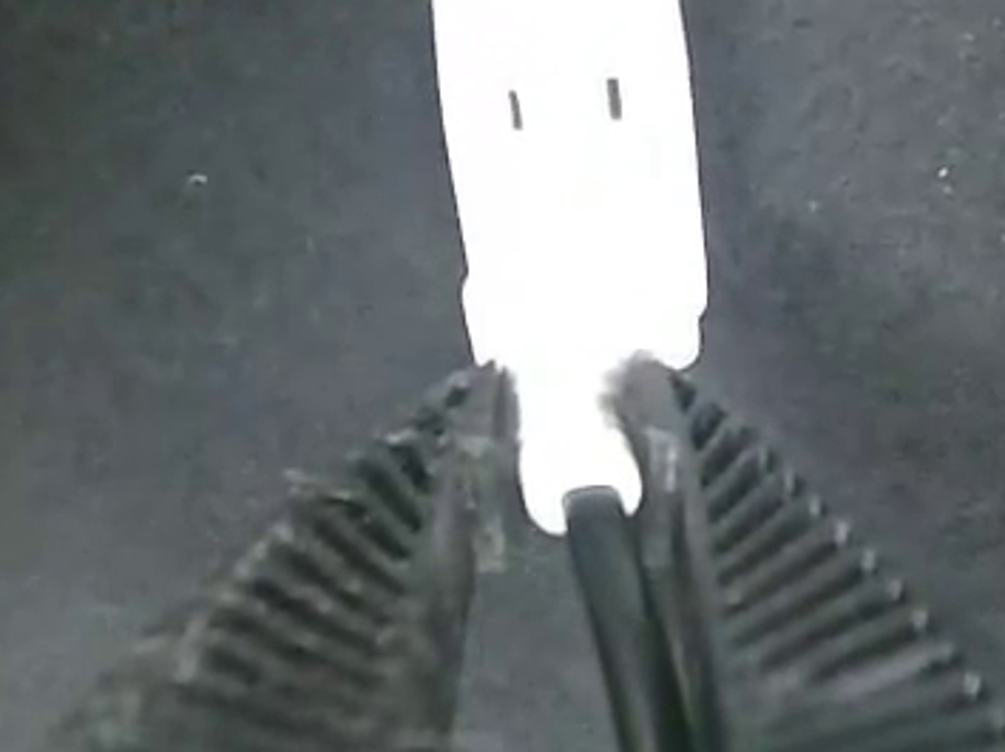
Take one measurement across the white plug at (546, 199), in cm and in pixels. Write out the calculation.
Actual size ≈ 2.7 cm
Edge pixels: (458, 209), (695, 183)
Size in the image = √((695 − 458)² + (209 − 183)²) = 238 px
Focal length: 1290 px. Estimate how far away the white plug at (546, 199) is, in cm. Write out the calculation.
Depth = focal length × actual size / size in the image = 1290 × 2.7 / 238 = 14.6 cm
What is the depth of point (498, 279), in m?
0.142
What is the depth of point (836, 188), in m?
0.174
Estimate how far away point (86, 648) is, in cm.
20.2
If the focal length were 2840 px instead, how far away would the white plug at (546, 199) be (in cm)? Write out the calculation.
Depth = focal length × actual size / size in the image = 2840 × 2.7 / 238 = 32.2 cm
